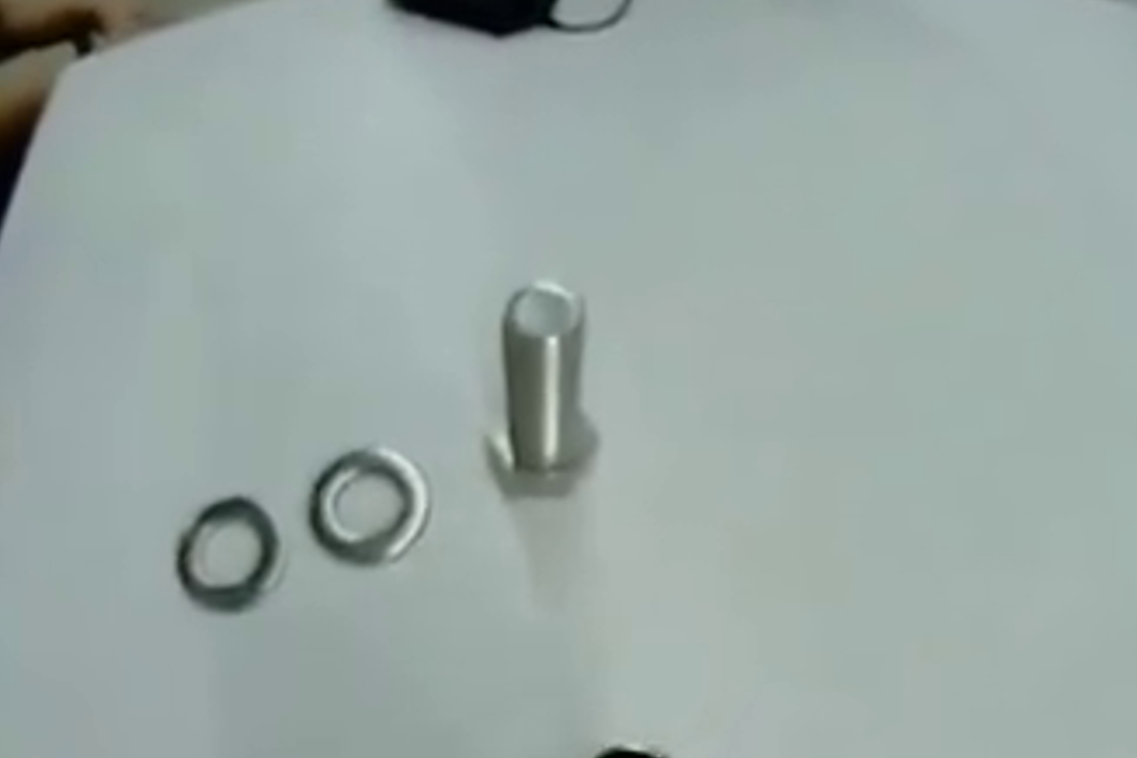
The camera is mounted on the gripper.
[request] Do you know how wide the small washer at [373, 464] is? Measure in millimetres.
[reply] Approx. 37 mm
